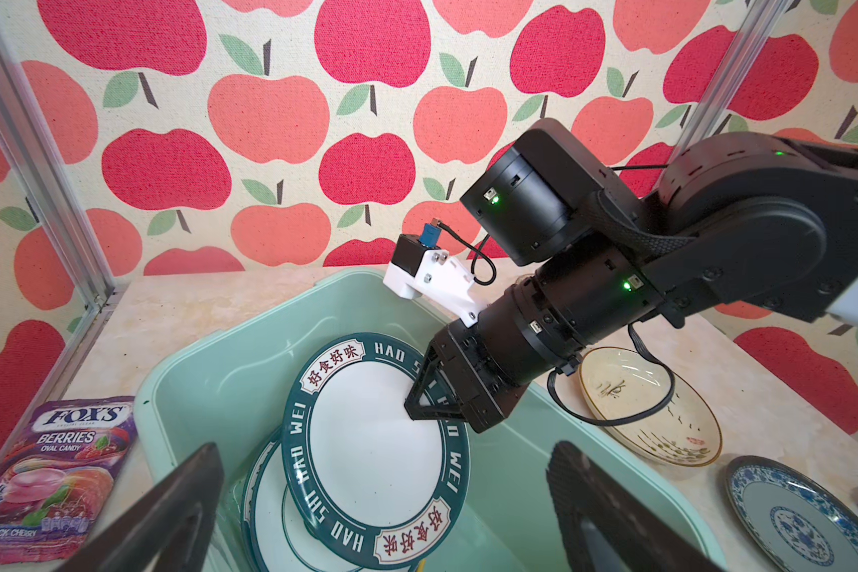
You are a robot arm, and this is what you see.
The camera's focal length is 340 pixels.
Which side of the image, left or right, is nearer to the plastic bin located at [215, 391]? Answer: Left.
The plastic bin located at [215, 391] would fall on which page of a book spread, right or left, if the image is printed as-is? Answer: Left.
